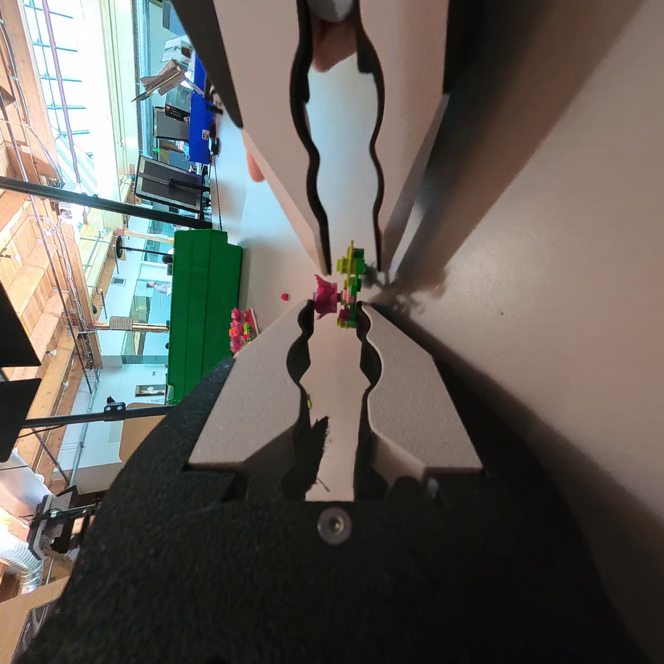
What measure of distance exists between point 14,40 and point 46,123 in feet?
3.050

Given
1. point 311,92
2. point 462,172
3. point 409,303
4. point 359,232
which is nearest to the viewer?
point 462,172

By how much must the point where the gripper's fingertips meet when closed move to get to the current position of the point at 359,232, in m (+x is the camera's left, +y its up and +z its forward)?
(-0.016, 0.043, 0.012)

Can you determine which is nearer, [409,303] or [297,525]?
[297,525]

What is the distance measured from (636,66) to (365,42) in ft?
0.229

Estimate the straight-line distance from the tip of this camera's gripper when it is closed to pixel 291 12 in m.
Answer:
0.106

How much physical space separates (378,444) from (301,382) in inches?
6.34

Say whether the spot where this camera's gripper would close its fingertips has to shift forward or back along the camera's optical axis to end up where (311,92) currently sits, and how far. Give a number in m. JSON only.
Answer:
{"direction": "forward", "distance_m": 0.089}

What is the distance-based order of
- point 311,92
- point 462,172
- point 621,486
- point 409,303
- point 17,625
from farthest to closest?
1. point 17,625
2. point 311,92
3. point 409,303
4. point 462,172
5. point 621,486

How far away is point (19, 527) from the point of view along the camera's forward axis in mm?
4251

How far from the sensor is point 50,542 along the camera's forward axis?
1.214 meters

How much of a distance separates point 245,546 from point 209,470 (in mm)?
21

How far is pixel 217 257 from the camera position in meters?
0.456

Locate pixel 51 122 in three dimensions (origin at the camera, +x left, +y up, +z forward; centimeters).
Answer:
(450.2, 335.5, 446.3)

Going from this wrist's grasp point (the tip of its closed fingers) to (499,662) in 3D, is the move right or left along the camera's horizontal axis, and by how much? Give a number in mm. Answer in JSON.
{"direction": "right", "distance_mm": 22}

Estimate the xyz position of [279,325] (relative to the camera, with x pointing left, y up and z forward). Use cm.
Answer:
(2.1, 0.3, 11.2)

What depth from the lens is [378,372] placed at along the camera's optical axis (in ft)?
0.301

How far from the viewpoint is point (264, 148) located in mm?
101

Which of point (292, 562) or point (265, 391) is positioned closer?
point (292, 562)

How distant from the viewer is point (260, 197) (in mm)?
388

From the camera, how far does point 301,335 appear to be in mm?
106

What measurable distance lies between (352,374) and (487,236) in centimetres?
9.7

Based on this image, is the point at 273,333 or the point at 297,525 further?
the point at 273,333

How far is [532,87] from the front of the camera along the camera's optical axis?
0.274 feet

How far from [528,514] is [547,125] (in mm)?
101

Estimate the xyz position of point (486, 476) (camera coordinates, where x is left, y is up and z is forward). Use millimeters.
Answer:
(-34, -32, 62)

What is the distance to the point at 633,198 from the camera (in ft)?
0.209
